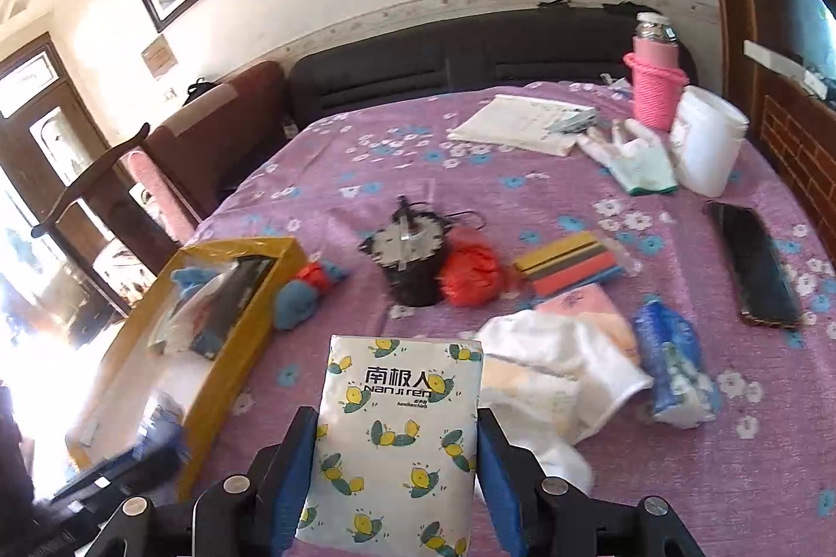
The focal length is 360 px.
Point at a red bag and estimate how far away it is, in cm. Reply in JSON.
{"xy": [470, 275], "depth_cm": 26.6}
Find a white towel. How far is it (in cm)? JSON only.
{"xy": [549, 375], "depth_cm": 18.6}
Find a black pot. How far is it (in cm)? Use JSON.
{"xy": [410, 264], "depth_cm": 26.4}
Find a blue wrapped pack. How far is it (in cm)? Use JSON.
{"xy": [673, 362], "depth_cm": 15.7}
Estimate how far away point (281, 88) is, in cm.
157.0
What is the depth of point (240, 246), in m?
0.402
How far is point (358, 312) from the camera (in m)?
0.317
